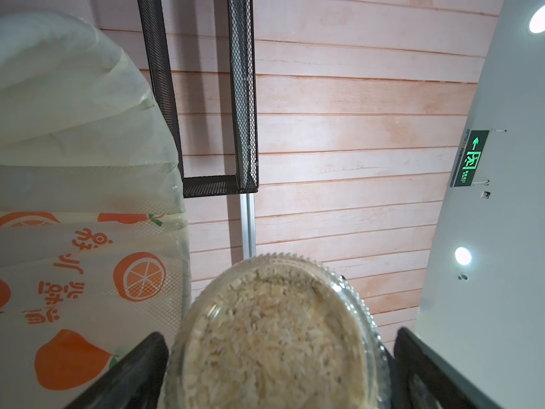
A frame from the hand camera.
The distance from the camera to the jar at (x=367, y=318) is 3 in.
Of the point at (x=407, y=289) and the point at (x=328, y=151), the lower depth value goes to the point at (x=328, y=151).
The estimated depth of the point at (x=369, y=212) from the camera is 23 in.
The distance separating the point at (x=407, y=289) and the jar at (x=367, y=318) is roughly 31 in.
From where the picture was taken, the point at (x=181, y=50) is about 16 in away.
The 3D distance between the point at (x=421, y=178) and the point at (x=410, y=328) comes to 20 in.
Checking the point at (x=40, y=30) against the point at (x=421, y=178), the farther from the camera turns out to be the point at (x=421, y=178).
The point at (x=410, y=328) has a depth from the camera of 30 in.
